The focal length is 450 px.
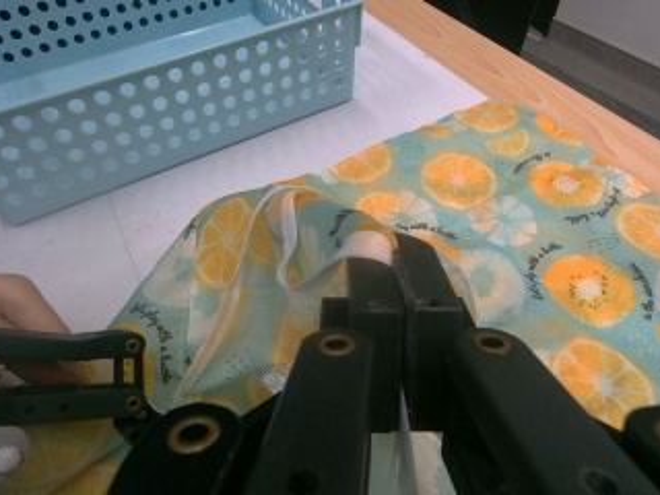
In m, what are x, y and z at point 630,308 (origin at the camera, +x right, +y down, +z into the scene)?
(0.163, 0.033, 0.236)

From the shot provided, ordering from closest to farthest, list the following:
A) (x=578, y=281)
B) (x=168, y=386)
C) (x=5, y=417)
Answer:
1. (x=5, y=417)
2. (x=168, y=386)
3. (x=578, y=281)

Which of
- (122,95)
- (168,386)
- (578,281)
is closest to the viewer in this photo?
(168,386)

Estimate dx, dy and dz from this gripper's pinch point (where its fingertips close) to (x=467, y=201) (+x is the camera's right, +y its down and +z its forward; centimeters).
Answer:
(7.8, -3.7, 18.0)

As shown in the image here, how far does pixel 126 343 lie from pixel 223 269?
5.6 centimetres

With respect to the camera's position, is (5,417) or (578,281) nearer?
(5,417)

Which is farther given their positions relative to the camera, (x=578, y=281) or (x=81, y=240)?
(x=81, y=240)

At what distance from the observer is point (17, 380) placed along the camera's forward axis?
0.17 m

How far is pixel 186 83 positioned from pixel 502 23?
1195 mm

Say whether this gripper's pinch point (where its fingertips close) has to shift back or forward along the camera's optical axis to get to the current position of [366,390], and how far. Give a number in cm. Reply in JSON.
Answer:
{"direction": "back", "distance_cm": 5.2}

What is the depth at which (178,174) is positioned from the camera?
327mm

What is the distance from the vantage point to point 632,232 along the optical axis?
260mm

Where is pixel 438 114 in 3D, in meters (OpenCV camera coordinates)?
(0.087, -0.107, 0.357)

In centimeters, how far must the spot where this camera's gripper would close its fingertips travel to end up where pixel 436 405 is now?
4.1

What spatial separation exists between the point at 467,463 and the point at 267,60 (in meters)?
0.29

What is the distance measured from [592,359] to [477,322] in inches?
2.30

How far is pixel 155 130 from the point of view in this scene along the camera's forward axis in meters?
0.30

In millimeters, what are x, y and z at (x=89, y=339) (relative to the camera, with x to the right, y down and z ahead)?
(-92, 35, 174)

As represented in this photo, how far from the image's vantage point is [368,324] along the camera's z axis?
0.08 meters

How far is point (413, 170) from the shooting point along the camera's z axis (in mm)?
307

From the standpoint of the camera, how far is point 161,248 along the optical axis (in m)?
0.28

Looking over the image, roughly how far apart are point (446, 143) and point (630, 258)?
0.456 feet

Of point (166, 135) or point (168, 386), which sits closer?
point (168, 386)

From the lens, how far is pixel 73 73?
1.365ft

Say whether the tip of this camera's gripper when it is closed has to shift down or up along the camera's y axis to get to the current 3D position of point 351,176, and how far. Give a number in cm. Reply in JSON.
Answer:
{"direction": "up", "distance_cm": 5.5}

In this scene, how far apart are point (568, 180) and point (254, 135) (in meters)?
0.23

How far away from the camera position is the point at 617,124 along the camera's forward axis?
14.49 inches
